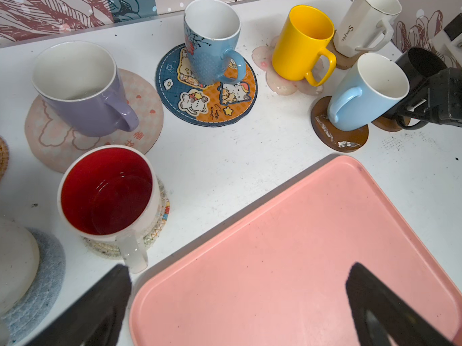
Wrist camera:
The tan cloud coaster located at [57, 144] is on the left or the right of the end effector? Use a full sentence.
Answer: To bring the tool in line with the tan cloud coaster located at [57, 144], nudge it left.
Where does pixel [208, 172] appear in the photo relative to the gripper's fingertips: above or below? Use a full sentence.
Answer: In the photo, pixel [208, 172] is above the gripper's fingertips.
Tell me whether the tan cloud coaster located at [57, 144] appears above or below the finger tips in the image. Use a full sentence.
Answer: In the image, the tan cloud coaster located at [57, 144] is above the finger tips.
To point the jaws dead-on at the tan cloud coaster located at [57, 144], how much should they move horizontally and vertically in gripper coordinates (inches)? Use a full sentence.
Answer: To center the tan cloud coaster located at [57, 144] on the tool axis, the gripper moves 9.5 inches left and 1.9 inches down.
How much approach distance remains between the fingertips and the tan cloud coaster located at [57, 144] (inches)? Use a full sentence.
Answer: Counting only the direction the gripper points, the tan cloud coaster located at [57, 144] is ahead of the jaw tips by 8.2 inches.
